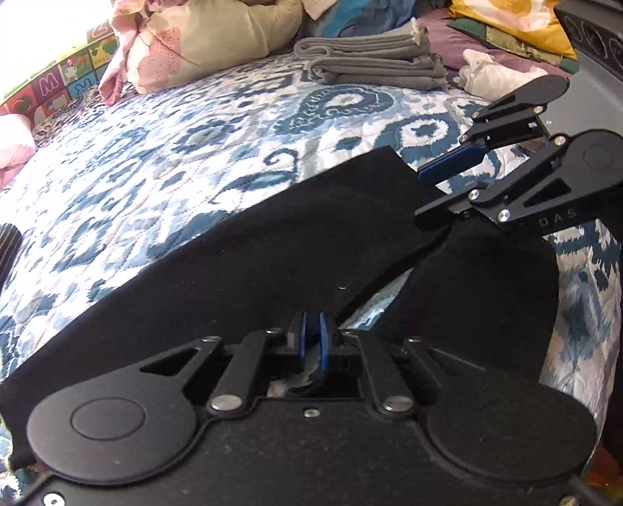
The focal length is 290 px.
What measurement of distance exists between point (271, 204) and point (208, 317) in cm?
10.6

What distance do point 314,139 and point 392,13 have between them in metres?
0.597

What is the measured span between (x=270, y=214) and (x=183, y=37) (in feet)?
2.272

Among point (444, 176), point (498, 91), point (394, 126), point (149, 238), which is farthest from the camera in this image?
point (498, 91)

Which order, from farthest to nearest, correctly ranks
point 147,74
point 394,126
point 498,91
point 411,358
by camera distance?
point 147,74 → point 498,91 → point 394,126 → point 411,358

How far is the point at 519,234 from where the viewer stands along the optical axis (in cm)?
11.9

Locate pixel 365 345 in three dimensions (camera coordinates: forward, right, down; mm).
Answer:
(93, 18, 32)

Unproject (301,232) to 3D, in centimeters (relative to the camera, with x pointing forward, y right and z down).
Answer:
(21.3, -0.8, -1.3)

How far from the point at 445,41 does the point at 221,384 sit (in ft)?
2.451

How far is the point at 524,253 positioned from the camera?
6.76 inches

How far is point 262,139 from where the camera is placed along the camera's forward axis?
0.337m

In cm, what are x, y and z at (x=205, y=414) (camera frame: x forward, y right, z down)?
(5.5, -2.4, 3.7)

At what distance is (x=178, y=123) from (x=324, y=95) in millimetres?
253

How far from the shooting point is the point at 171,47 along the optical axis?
56.8 centimetres

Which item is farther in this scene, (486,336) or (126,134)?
(126,134)

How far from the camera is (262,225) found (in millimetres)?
221

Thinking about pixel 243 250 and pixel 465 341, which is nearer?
pixel 465 341

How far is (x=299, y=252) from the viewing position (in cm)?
20.2

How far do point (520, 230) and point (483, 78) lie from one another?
16.58 inches

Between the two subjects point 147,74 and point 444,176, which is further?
point 147,74

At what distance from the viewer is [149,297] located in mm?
186

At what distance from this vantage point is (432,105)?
0.372 m

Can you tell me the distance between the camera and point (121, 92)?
2.608ft
